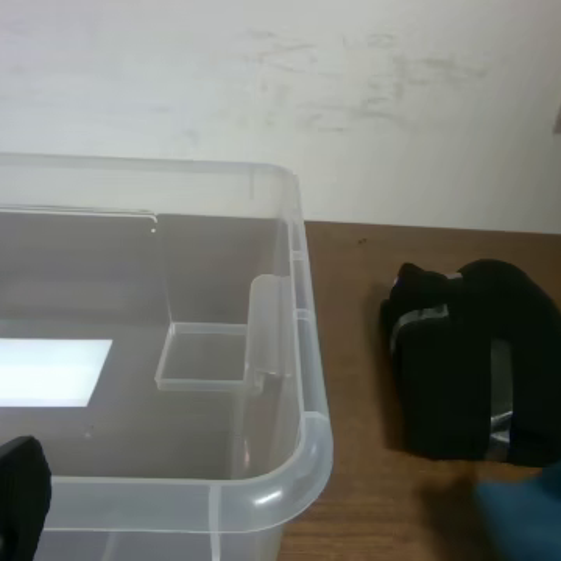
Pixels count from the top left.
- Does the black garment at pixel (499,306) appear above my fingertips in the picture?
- yes
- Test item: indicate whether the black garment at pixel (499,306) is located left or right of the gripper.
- right
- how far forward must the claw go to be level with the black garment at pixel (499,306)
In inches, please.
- 10.3 inches
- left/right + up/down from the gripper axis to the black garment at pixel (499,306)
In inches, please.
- right by 6.1 inches; down by 4.0 inches
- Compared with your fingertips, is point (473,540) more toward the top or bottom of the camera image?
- bottom
